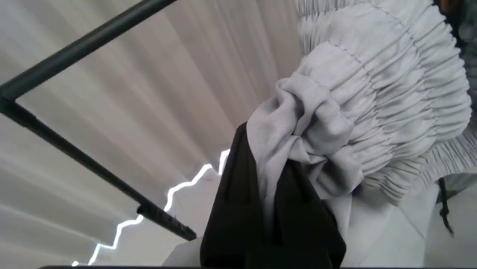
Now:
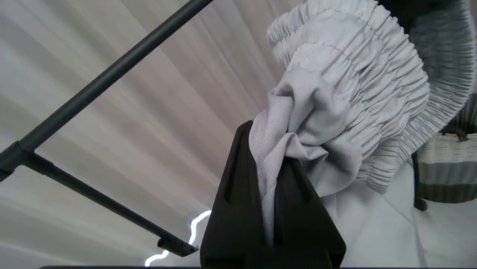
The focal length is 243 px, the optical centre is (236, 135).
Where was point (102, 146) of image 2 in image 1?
[87, 103]
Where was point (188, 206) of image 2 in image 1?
[167, 175]
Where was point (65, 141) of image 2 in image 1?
[47, 93]
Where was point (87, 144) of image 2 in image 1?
[71, 99]
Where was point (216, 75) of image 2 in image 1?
[215, 47]
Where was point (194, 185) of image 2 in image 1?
[178, 156]
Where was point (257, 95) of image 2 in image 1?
[254, 74]
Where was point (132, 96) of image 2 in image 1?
[124, 55]
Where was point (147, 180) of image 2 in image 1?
[131, 144]
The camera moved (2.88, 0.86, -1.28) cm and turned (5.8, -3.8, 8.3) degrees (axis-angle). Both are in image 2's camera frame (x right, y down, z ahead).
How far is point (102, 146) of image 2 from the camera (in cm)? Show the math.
Match in image 1: (87, 103)
Lens distortion: small
With the camera's turn undone = (87, 103) rotated by (-5.8, 3.8, -8.3) degrees = (108, 148)
Shift in x = 108 - 102 = 6 px, too small to triangulate
Depth ~ 103.6 cm
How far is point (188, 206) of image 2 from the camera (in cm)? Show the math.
Match in image 1: (167, 175)
Lens distortion: small
With the camera's turn undone = (167, 175) rotated by (-5.8, 3.8, -8.3) degrees = (191, 208)
Shift in x = 191 - 188 = 3 px, too small to triangulate
Depth ~ 142.7 cm
